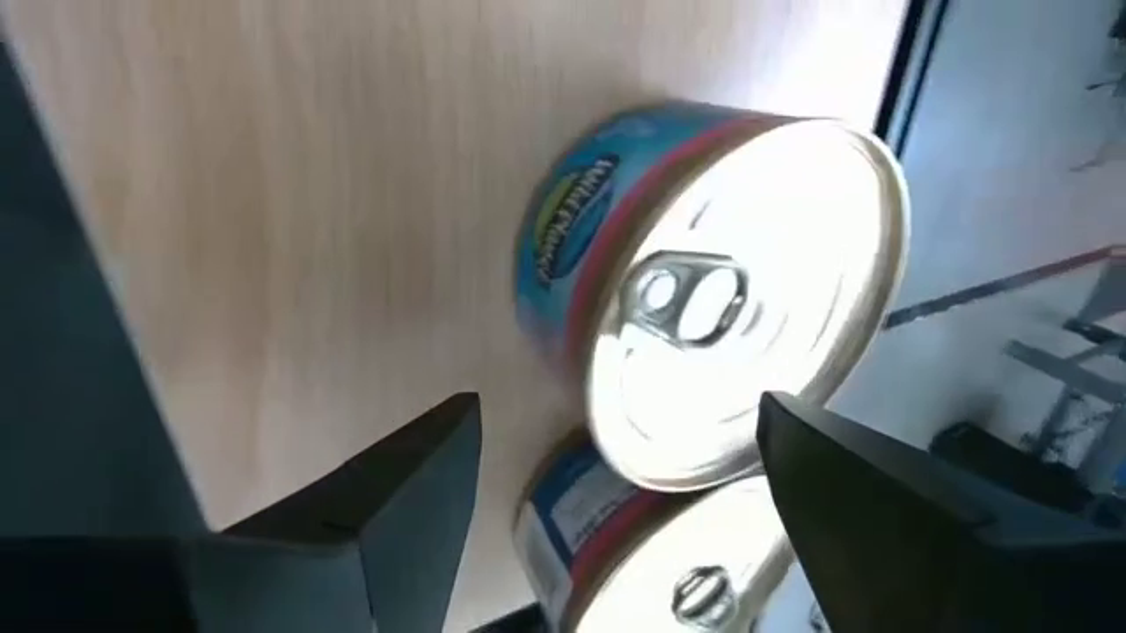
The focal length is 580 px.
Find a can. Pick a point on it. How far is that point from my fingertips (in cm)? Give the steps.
Where the fingertips would meet: pixel (630, 415), depth ≈ 10.9 cm
Can: pixel (713, 238), depth ≈ 11.4 cm
Forward = object depth - fingertip depth = 11.4 - 10.9 = 0.5 cm
Right of the fingertips ≈ 1.7 cm
Down from the fingertips ≈ -3.4 cm
Total distance = √(forward² + right² + down²) = √(0.5² + 1.7² + (-3.4)²) = 3.8 cm
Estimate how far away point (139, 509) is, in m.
0.119
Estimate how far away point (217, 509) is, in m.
0.128
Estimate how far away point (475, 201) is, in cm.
12.5
